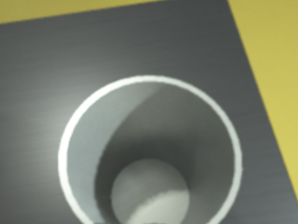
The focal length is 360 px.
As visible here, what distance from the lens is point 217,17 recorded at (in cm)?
34.0

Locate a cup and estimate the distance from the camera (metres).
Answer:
(151,161), 0.276 metres

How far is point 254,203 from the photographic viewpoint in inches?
10.46

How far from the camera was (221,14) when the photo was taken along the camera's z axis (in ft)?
1.120

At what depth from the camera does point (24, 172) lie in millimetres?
276

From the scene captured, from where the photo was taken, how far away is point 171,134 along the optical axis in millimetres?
239
